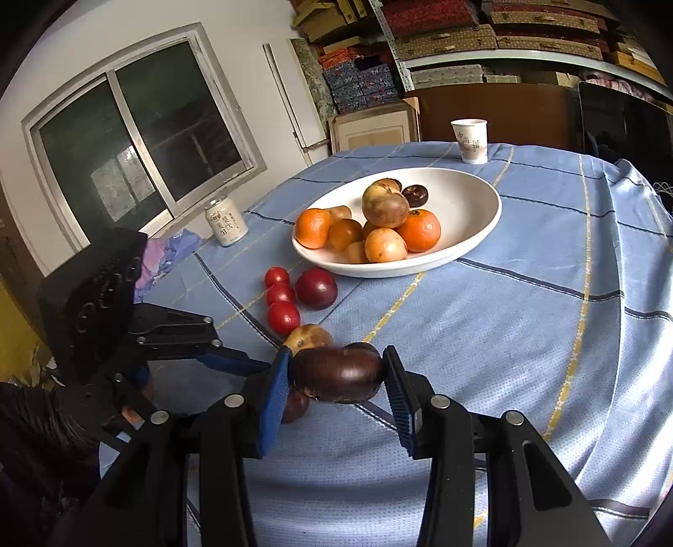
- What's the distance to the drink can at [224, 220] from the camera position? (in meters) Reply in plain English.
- The distance between the lens and the drink can at [224, 220] is 0.446 m.
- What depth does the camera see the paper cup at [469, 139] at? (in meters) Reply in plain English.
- The paper cup at [469, 139] lies at roughly 0.382 m from the camera.
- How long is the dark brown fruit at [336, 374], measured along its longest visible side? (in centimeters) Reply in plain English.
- Taking its longest dimension, the dark brown fruit at [336, 374] measures about 4.0 cm.
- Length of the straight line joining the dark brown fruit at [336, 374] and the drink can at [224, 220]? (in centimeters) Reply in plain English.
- Going straight from the dark brown fruit at [336, 374] to the drink can at [224, 220] covers 43.6 cm.
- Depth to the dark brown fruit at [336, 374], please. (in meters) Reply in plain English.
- The distance between the lens and the dark brown fruit at [336, 374] is 0.103 m.
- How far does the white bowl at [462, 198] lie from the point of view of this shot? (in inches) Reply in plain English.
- Along the camera's viewing axis, the white bowl at [462, 198] is 12.0 in out.
